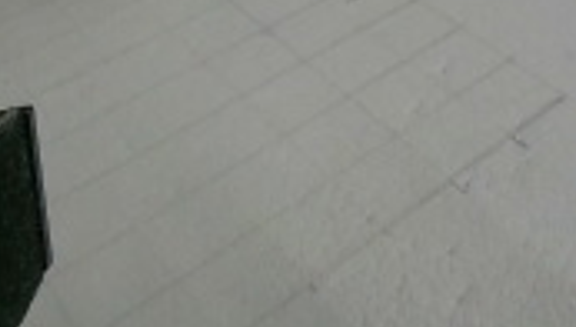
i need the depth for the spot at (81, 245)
176 millimeters

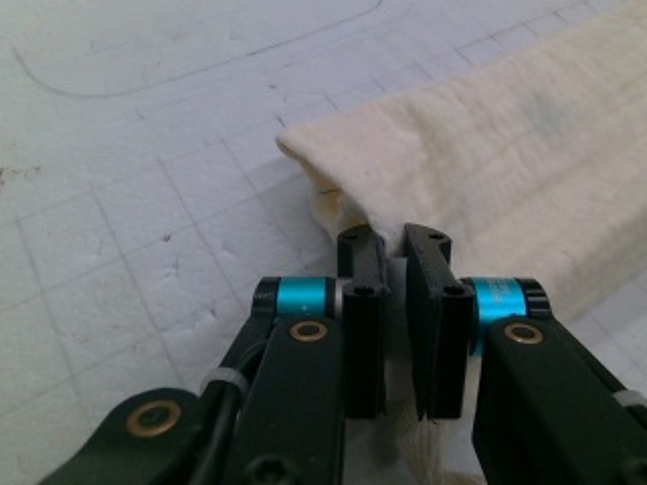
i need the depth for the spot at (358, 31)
170 millimeters

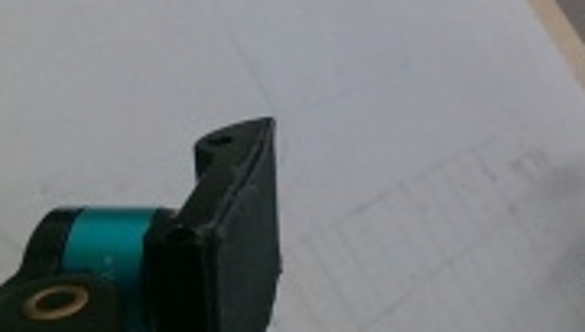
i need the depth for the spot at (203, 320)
76 millimeters

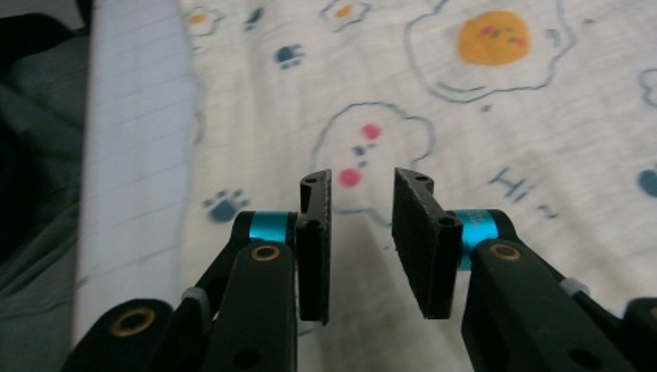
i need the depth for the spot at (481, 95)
147 millimeters

